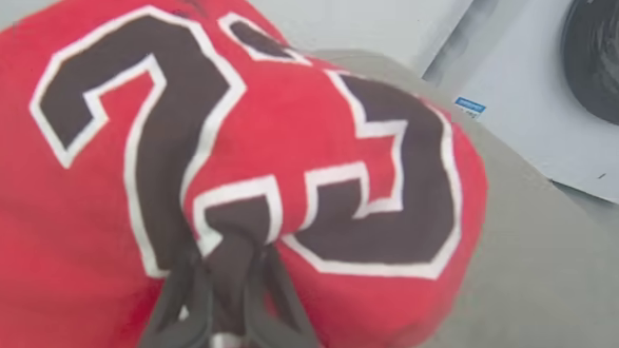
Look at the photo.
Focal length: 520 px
Is the surface at x=528, y=312 nearer to the camera than the surface at x=528, y=203, or the other way round? Reply in plain English.

Of the surface at x=528, y=203 and the surface at x=528, y=312, the shallower in depth is the surface at x=528, y=312.

From the viewpoint of this shot, is the surface at x=444, y=53 under 800 millimetres away? Yes or no?

no

The surface at x=390, y=4 — depth? Reply in plain English.

Measured from the camera, the surface at x=390, y=4 is 867 millimetres away.

